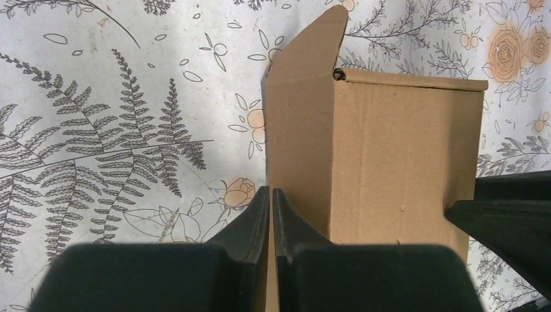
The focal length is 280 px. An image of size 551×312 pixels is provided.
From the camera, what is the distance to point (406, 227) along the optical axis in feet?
0.47

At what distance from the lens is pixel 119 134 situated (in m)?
0.14

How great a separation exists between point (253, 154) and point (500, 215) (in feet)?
0.41

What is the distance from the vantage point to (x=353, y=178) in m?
0.13

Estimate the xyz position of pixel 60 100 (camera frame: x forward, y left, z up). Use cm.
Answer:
(12.7, 9.9, 2.7)

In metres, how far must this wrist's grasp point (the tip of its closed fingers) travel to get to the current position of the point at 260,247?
0.08

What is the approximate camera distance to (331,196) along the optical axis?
0.13 m

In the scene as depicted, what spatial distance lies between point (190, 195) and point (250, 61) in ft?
0.27

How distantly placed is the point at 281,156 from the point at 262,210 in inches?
1.66

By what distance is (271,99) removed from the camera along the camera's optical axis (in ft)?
0.49

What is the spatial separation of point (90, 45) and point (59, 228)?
0.09 metres

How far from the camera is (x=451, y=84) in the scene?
0.448ft

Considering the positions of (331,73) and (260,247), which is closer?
(260,247)

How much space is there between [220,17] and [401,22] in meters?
0.12

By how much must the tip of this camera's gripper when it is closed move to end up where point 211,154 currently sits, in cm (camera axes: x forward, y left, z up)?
(0.4, 3.4, 2.1)

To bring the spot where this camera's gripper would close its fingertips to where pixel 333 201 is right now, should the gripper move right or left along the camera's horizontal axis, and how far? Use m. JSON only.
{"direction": "right", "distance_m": 0.027}

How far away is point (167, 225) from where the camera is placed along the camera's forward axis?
149mm

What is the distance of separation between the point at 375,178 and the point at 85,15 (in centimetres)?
15.3

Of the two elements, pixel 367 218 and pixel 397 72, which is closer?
pixel 367 218

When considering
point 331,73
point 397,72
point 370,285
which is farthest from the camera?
point 397,72

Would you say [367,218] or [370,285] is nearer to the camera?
[370,285]

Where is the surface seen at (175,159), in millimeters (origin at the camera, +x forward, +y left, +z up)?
(147, 53, 0)

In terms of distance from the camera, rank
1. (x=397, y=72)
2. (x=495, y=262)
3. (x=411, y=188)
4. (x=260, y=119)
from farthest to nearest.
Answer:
(x=495, y=262)
(x=397, y=72)
(x=260, y=119)
(x=411, y=188)

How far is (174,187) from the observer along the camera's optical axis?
148 millimetres

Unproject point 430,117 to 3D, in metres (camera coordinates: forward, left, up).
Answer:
(0.137, -0.076, 0.020)

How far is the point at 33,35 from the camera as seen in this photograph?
121 millimetres

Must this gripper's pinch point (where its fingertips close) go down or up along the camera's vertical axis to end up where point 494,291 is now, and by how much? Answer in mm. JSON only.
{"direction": "down", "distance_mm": 103}
